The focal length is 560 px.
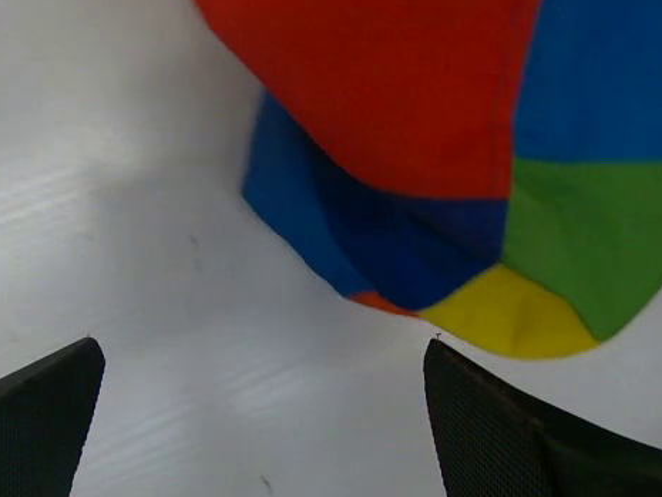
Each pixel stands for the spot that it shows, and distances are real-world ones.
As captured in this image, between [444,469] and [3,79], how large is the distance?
224mm

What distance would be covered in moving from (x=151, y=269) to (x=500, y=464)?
0.20m

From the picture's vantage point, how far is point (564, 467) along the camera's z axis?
75 mm

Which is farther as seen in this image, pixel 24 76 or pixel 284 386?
pixel 284 386

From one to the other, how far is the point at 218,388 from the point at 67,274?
91 mm

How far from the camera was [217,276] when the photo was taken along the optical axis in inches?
10.39

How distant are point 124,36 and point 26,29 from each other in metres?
0.04

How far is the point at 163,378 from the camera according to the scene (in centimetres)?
26.5

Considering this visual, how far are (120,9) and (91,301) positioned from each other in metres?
0.13

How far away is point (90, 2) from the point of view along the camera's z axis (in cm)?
22.9

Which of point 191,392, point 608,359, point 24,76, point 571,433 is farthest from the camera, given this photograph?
point 608,359

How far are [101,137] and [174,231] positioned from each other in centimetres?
5.1

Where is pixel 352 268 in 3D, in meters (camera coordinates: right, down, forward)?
(0.010, 0.010, 0.262)

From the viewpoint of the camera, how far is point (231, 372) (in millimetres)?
274

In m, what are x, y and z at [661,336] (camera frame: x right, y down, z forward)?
(0.196, 0.053, 0.345)

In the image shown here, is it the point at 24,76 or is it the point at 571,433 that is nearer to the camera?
the point at 571,433

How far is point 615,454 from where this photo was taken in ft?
0.26

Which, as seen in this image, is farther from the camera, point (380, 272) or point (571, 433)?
point (380, 272)

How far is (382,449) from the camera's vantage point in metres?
0.31

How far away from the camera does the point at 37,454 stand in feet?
0.34

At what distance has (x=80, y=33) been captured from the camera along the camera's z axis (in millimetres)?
230

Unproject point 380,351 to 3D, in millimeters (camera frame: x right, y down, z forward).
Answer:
(26, 54, 295)

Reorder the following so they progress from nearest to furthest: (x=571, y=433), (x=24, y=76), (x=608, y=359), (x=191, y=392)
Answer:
(x=571, y=433) < (x=24, y=76) < (x=191, y=392) < (x=608, y=359)
